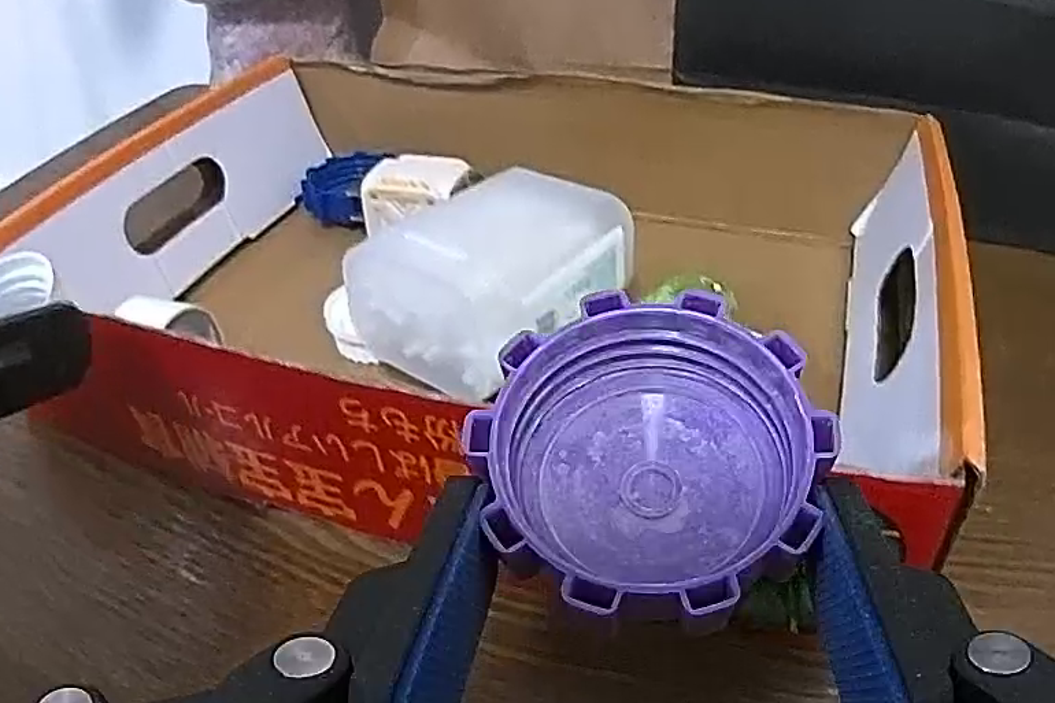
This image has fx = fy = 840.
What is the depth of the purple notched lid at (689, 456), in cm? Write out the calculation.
Physical span ≈ 5.4 cm
Opposite edges: (464, 445), (833, 463)
Span in the image = sqrt((833 - 464)^2 + (463 - 445)^2) = 369 px
Distance from the camera = focal length * physical span / span in the image = 840 * 5.4 / 369 = 12.3 cm
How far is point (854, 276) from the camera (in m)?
0.347
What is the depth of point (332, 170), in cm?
39.4
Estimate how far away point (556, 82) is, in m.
0.379
